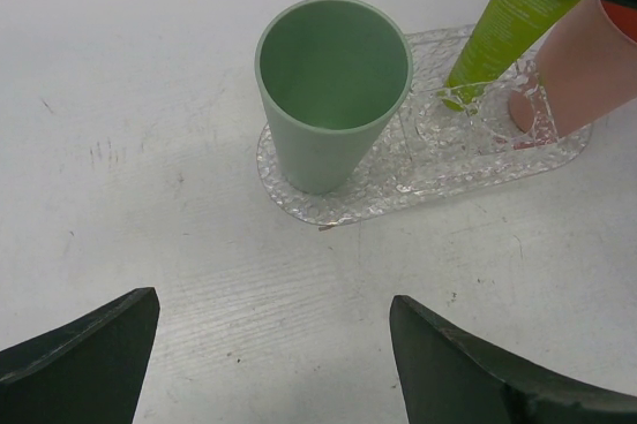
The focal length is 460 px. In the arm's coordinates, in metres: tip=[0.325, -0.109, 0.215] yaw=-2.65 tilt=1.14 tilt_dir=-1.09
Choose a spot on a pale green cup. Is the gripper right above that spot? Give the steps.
Pale green cup: at (334, 60)
Where the gripper would land: (275, 339)
Gap right in the picture ~ 0.035 m
Gap up in the picture ~ 0.176 m
Picture right, in the arm's axes = (cos(yaw), sin(yaw)) = (cos(-2.65), sin(-2.65)) = (-0.882, -0.472)
Picture up, in the arm's axes = (-sin(yaw), cos(yaw)) = (0.472, -0.882)
Move = gap right * picture right + gap up * picture up = 0.035 * (-0.882, -0.472) + 0.176 * (0.472, -0.882) = (0.052, -0.172) m
Goal = tip + move = (0.325, -0.109) + (0.052, -0.172) = (0.377, -0.281) m
Distance to move = sqrt(0.052**2 + (-0.172)**2) = 0.180 m
Lined up (within 0.02 m)? 0.180 >= 0.02, so no
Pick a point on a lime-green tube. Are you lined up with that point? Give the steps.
Lime-green tube: at (522, 9)
Where the gripper would land: (275, 339)
Gap right in the picture ~ 0.133 m
Gap up in the picture ~ 0.172 m
Picture right, in the arm's axes = (cos(yaw), sin(yaw)) = (cos(-2.65), sin(-2.65)) = (-0.882, -0.472)
Picture up, in the arm's axes = (-sin(yaw), cos(yaw)) = (0.472, -0.882)
Move = gap right * picture right + gap up * picture up = 0.133 * (-0.882, -0.472) + 0.172 * (0.472, -0.882) = (-0.036, -0.214) m
Goal = tip + move = (0.325, -0.109) + (-0.036, -0.214) = (0.289, -0.323) m
Distance to move = sqrt((-0.036)**2 + (-0.214)**2) = 0.217 m
Lined up (within 0.02 m)? 0.217 >= 0.02, so no
